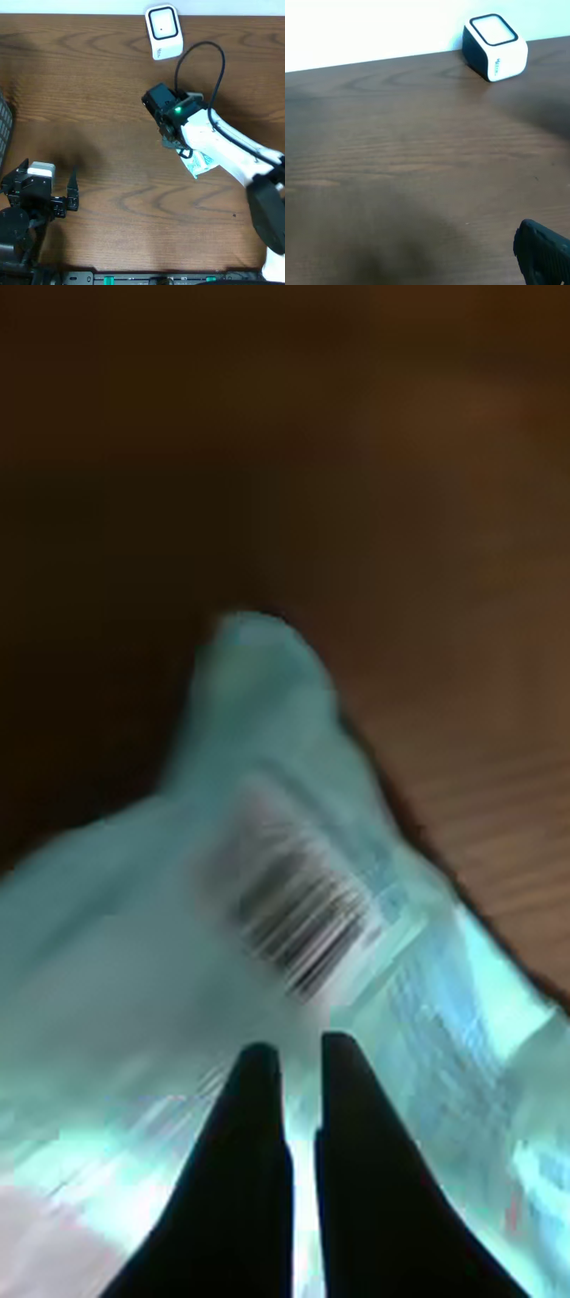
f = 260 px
Q1. What is the Euclidean distance between the scanner at x=495, y=47 and the surface at x=409, y=180? [metres] A rough figure will do. Tell me briefly.
A1. Looks like 0.29 metres.

Q2. Looking at this photo, would you say the surface at x=353, y=271 is nearer to the camera than the scanner at x=495, y=47? (Y/N)
A2. Y.

Q3. How far apart, point to point, are the surface at x=353, y=271 and the surface at x=480, y=120? [metres] A rough figure will do. Tell me briefly.
A3. Straight line: 0.29 metres.

Q4. Checking: how far is the surface at x=480, y=120 from my camera right now? [metres] A rough figure will do. Tell me briefly.
A4. 0.43 metres.

